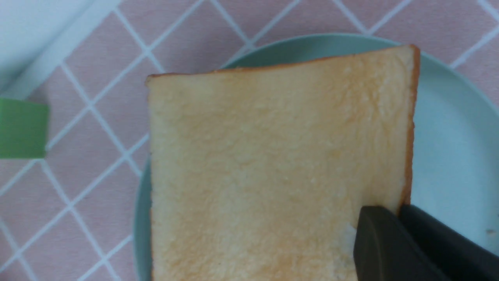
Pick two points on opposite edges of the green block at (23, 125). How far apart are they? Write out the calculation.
Physical size ≈ 3.3 cm
Edge pixels: (23, 158), (24, 100)
Size in pixels = sqrt((24 - 23)^2 + (158 - 100)^2) = 58 px
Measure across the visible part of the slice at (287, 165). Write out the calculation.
Physical size ≈ 8.5 cm
Edge pixels: (151, 171), (411, 161)
Size in pixels = sqrt((411 - 151)^2 + (171 - 161)^2) = 260 px
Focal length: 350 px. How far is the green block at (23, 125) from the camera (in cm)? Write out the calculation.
Distance = focal length * physical size / size in pixels = 350 * 3.3 / 58 = 19.9 cm
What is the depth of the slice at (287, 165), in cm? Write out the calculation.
Distance = focal length * physical size / size in pixels = 350 * 8.5 / 260 = 11.4 cm
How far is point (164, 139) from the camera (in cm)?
12.1
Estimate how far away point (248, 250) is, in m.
0.118
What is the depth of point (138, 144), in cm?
20.8
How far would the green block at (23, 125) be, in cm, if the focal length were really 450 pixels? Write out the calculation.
Distance = focal length * physical size / size in pixels = 450 * 3.3 / 58 = 25.6 cm
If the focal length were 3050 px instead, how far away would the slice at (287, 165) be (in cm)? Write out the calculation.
Distance = focal length * physical size / size in pixels = 3050 * 8.5 / 260 = 99.7 cm
